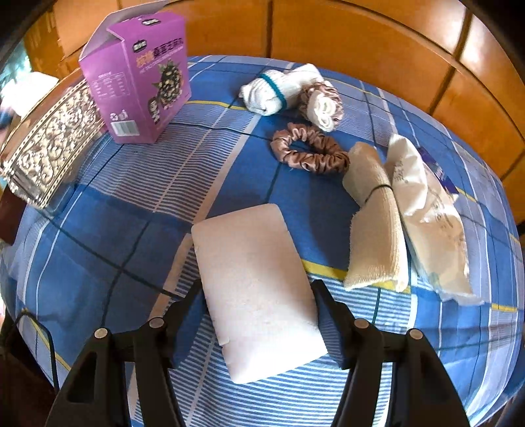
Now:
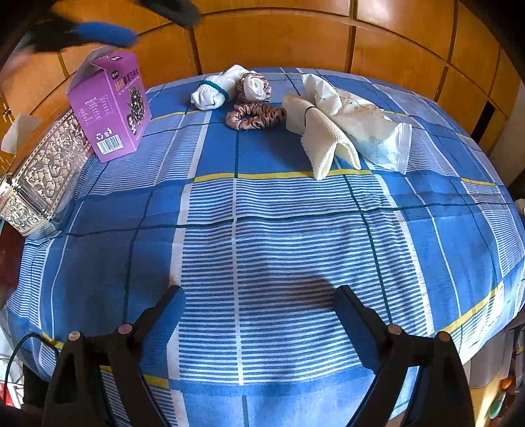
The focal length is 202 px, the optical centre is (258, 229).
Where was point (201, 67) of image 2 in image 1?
[272, 49]
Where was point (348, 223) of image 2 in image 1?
hidden
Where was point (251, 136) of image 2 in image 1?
[294, 181]
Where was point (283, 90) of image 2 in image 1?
[356, 117]
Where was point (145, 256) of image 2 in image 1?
[123, 307]
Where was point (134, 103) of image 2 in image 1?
[164, 83]
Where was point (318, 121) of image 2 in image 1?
[385, 218]
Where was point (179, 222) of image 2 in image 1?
[166, 285]
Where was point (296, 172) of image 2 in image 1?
[326, 267]
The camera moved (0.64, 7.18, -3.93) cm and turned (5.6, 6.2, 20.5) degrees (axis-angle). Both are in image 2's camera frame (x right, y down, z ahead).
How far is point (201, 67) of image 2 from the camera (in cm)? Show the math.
Match in image 1: (272, 49)
Lens distortion: too large to triangulate
Estimated depth ≈ 35.9 cm
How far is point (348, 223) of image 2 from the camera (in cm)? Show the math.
Match in image 1: hidden, so can't triangulate
Estimated depth ≈ 13.6 cm
